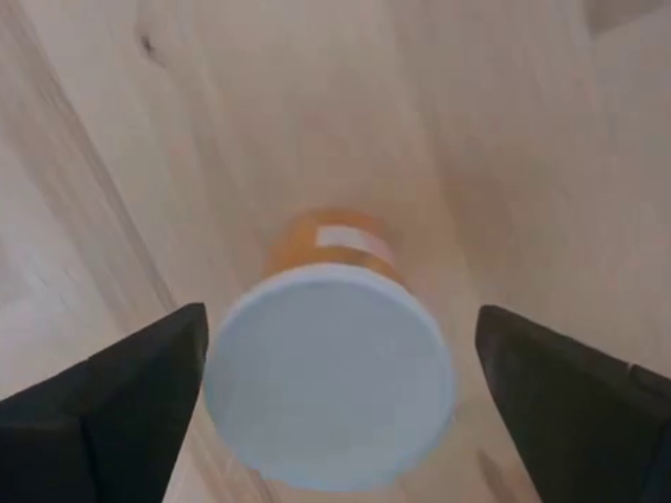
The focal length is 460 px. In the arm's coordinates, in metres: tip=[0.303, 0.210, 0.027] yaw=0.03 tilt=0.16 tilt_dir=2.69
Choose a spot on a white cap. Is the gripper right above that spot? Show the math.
White cap: pixel (306, 323)
Where the gripper would land: (347, 328)
Offset right in the picture ≈ -0.004 m
Offset up in the picture ≈ 0.019 m
Picture right, in the arm's axes = (cos(yaw), sin(yaw)) = (cos(0.03), sin(0.03)) = (1.000, 0.030)
Picture up, in the arm's axes = (-sin(yaw), cos(yaw)) = (-0.030, 1.000)
Move = offset right * picture right + offset up * picture up = -0.004 * (1.000, 0.030) + 0.019 * (-0.030, 1.000) = (-0.005, 0.019) m
New position = tip + move = (0.303, 0.210) + (-0.005, 0.019) = (0.298, 0.229) m
Length of the move = sqrt((-0.005)^2 + 0.019^2) = 0.01965 m
Lined up (within 0.02 m)? 0.01965 < 0.02, so yes
